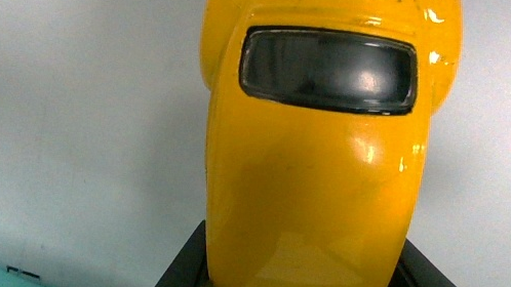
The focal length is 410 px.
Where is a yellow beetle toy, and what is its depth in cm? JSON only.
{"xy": [332, 30], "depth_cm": 6.2}
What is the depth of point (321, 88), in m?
0.06
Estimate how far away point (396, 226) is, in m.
0.07
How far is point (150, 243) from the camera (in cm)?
17.2
